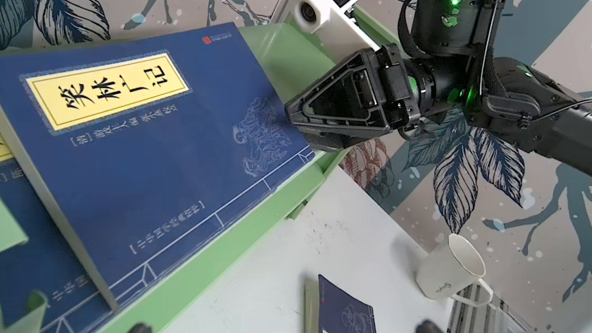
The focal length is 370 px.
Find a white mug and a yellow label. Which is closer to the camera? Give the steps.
White mug: pixel (452, 268), depth ≈ 66.9 cm
Yellow label: pixel (78, 96), depth ≈ 21.5 cm
Comparison: 21.5 < 66.9
Answer: yellow label
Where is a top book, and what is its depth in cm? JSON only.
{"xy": [147, 132], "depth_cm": 23.0}
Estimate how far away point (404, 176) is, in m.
0.88
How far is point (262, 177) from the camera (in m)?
0.27
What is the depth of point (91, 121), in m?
0.21
